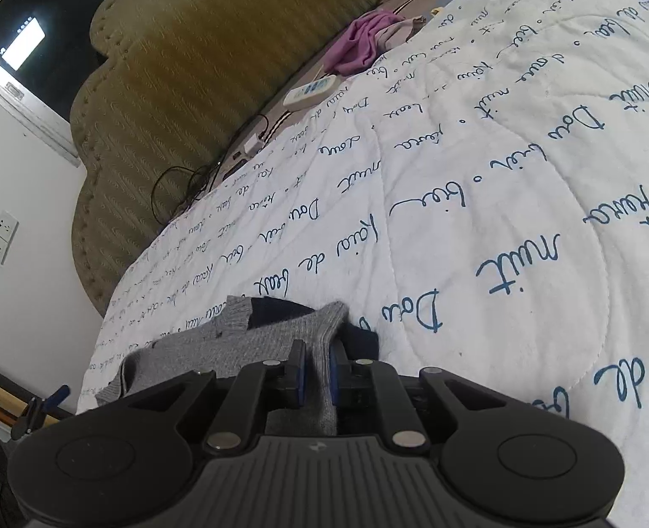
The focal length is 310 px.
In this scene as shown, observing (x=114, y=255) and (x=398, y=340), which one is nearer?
(x=398, y=340)

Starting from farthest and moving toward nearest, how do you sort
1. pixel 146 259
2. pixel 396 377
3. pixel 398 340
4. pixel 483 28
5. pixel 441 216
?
pixel 146 259
pixel 483 28
pixel 441 216
pixel 398 340
pixel 396 377

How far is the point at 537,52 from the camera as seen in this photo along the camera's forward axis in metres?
0.160

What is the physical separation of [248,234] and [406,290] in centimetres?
21.4

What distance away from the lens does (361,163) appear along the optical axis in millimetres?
255

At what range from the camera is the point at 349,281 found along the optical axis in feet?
0.632

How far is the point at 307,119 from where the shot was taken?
427 mm

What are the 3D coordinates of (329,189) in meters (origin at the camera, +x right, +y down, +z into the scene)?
(0.004, -0.064, 0.268)

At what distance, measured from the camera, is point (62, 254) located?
2.532 ft

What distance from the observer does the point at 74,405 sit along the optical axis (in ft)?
2.631

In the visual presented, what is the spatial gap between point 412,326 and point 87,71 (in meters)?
1.284

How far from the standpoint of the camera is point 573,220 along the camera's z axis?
10.9 centimetres

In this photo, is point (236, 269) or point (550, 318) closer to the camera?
point (550, 318)

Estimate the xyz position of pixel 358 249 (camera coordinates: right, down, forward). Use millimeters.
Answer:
(22, -10, 203)

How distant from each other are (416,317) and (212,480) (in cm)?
12.3

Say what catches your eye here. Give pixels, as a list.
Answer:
- grey knitted garment [253, 341]

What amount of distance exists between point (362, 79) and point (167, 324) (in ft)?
1.301

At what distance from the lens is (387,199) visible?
209 mm
